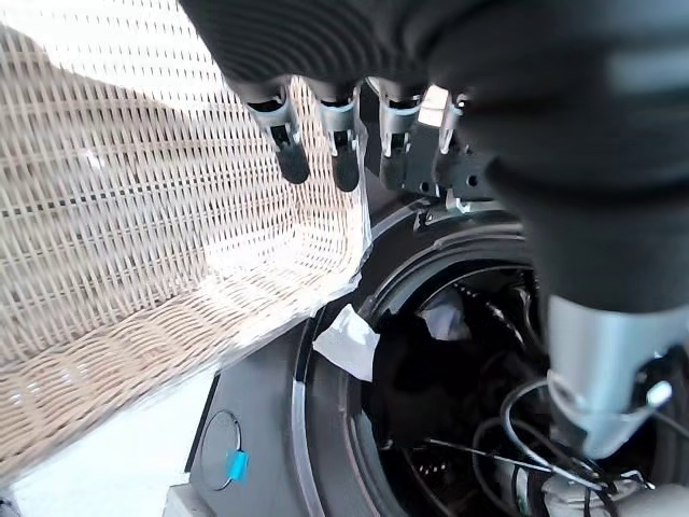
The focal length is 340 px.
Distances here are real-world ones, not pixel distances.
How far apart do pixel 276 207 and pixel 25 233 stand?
18.3 cm

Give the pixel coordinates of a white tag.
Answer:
(345, 337)

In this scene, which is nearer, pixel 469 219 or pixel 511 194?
pixel 511 194

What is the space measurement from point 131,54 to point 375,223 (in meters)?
0.285

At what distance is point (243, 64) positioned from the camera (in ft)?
0.257

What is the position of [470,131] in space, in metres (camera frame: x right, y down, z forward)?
(0.022, -0.027, 0.063)

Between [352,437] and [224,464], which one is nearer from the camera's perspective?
[352,437]

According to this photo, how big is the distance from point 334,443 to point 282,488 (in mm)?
97

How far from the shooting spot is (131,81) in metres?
0.228

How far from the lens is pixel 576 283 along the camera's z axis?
0.067 m

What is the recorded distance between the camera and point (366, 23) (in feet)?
0.200

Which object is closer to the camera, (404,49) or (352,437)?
(404,49)

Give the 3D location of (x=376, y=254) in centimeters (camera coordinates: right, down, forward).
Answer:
(3.2, -2.9, 43.9)

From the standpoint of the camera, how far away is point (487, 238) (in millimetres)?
375

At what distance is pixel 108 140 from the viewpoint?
0.226 meters

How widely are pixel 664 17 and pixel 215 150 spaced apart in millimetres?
295

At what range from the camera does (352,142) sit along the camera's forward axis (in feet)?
0.510

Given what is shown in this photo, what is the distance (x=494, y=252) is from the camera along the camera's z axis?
0.376m
